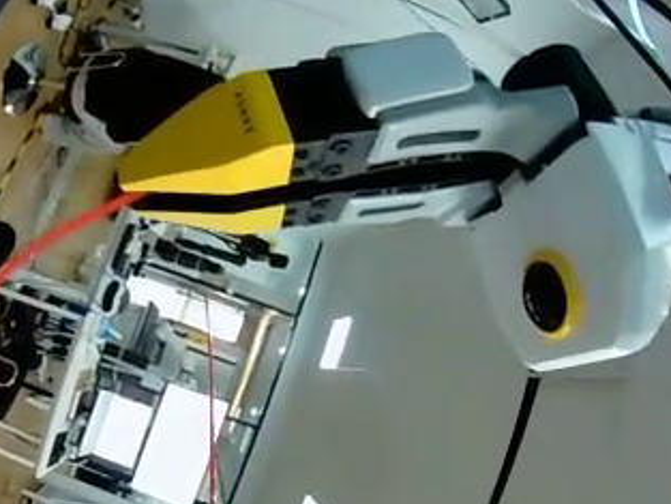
Operator: Measure how far the point at (127, 337) and the point at (97, 181) are from each other. In centimeters, please. Number only.
Robot: 132
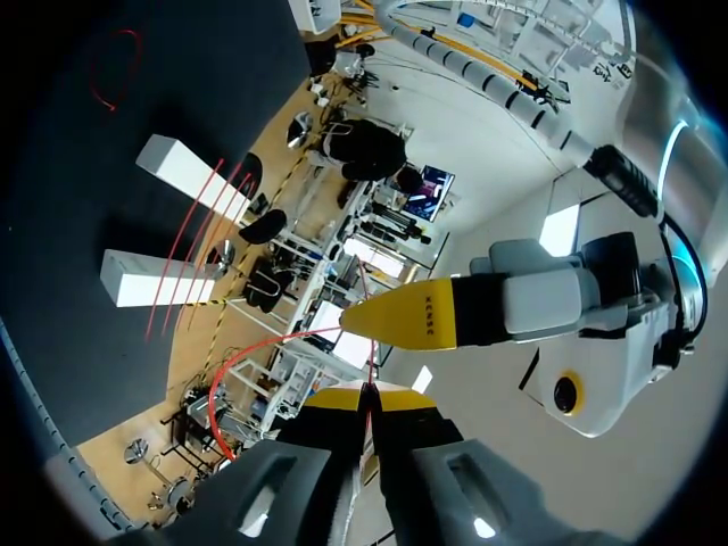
Operator: Measure how far the point at (212, 341) and the point at (261, 108) are from each other. In centimeters, please. Number only.
Robot: 234
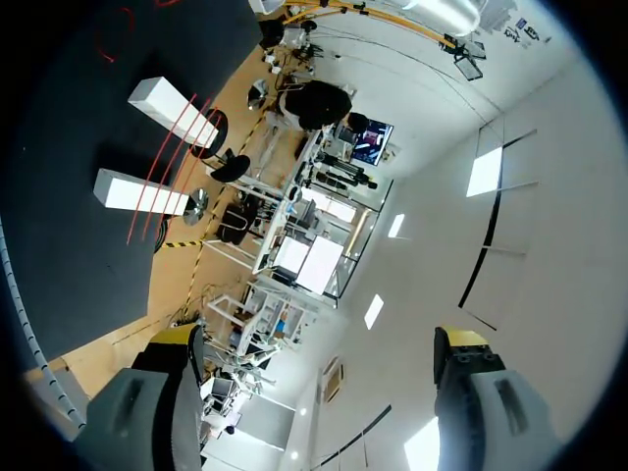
Operator: Measure how far the point at (442, 213) and the point at (388, 158) are from each other. In centimeters, please. Number only.
Robot: 264
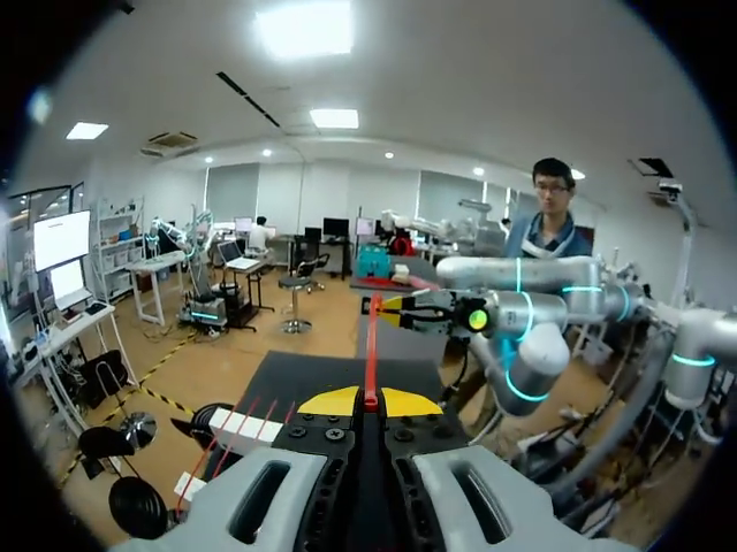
Operator: Measure how far the point at (354, 261) and the point at (572, 339) are from each other. In centimeters, please. Number only.
Robot: 425
